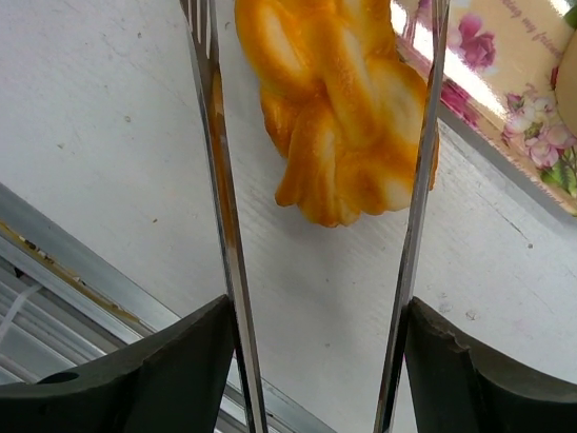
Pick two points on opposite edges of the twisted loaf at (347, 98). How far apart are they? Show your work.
Real span ~ 6.8 cm
Edge pixels: (264, 118), (424, 81)
Span in the image = sqrt((424 - 264)**2 + (118 - 81)**2) = 164 px
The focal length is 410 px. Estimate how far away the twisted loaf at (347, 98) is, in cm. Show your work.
Depth = focal length * real span / span in the image = 410 * 6.8 / 164 = 17.0 cm
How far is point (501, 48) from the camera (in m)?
0.187
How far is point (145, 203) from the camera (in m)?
0.212
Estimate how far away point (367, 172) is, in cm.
17.0
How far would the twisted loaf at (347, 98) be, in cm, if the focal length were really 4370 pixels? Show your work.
Depth = focal length * real span / span in the image = 4370 * 6.8 / 164 = 181.2 cm
